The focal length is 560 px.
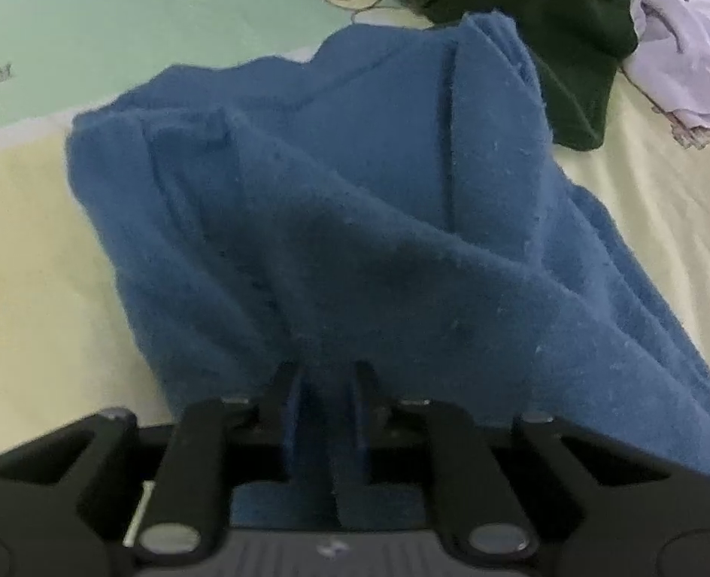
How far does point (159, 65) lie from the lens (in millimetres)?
266

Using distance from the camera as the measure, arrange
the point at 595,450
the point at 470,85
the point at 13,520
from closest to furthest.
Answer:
the point at 13,520, the point at 595,450, the point at 470,85

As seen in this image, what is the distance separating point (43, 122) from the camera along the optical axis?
23.3 centimetres

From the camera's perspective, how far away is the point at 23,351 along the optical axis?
0.17m

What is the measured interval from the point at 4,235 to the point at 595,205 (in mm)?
247

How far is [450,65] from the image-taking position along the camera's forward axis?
0.23 meters

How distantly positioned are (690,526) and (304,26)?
1.021ft

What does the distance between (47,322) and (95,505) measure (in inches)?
5.43

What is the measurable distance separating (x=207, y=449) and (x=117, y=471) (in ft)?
0.05

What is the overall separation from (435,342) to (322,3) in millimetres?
248

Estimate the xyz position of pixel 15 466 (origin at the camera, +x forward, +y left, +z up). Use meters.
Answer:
(0.071, 0.052, -0.028)

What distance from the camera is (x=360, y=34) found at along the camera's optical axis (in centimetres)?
27.1

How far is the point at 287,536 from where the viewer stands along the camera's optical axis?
6.3 centimetres

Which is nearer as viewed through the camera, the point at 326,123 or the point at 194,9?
the point at 326,123

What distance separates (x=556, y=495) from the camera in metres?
0.07

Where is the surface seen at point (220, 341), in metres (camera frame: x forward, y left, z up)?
(0.176, 0.043, -0.018)

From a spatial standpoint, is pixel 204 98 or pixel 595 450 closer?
pixel 595 450

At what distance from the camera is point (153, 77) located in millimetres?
242

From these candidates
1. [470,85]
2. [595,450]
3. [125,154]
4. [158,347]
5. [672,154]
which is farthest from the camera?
[672,154]

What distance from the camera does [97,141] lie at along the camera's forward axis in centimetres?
19.4

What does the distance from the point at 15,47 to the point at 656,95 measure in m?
0.40

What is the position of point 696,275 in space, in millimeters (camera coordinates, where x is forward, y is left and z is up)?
(241, -170, 3)

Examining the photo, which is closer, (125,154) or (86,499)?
(86,499)
